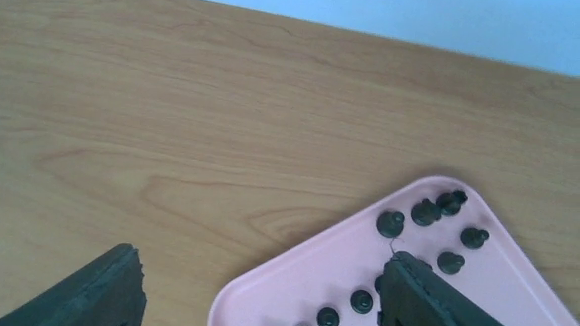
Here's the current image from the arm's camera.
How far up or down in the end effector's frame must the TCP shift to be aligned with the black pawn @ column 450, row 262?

down: 5.0 in

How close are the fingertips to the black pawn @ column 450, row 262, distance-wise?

roughly 9.0 in

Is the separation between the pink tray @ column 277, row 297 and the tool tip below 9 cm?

nope

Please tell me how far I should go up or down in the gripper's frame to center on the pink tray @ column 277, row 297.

down: 6.2 in

